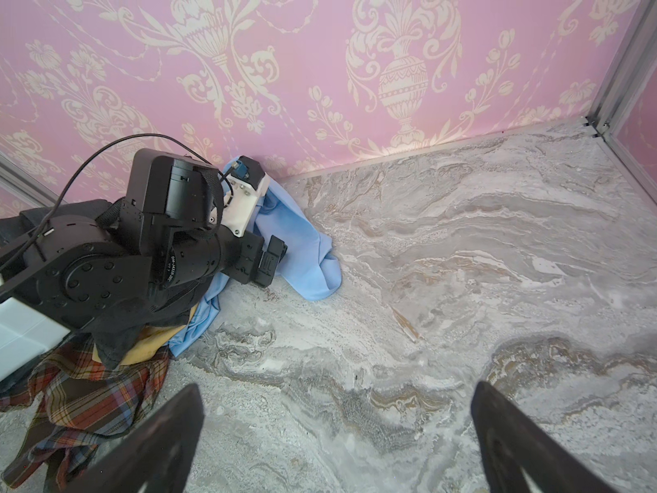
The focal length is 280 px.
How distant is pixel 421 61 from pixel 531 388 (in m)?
0.434

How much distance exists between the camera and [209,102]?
1.617ft

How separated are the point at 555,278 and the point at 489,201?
5.30 inches

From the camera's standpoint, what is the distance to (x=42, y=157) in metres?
0.620

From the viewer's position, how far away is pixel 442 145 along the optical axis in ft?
1.697

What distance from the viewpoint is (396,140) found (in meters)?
0.534

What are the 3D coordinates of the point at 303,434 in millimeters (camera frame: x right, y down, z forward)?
(-28, 203, 325)

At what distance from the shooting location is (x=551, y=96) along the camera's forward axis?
17.81 inches

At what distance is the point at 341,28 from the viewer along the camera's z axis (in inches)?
15.52

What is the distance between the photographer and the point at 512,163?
439 mm

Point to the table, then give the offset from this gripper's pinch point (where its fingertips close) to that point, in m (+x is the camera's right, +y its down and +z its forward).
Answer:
(492,256), offset (0.221, -0.036, 0.274)

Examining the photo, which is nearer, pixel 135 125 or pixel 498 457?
pixel 498 457

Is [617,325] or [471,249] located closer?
[617,325]

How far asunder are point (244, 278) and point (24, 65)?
1.701ft

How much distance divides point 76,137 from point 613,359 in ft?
2.997

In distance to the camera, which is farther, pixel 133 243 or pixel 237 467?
pixel 237 467

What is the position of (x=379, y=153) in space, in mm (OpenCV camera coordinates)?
(104, -177, 558)

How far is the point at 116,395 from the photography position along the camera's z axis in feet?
1.248
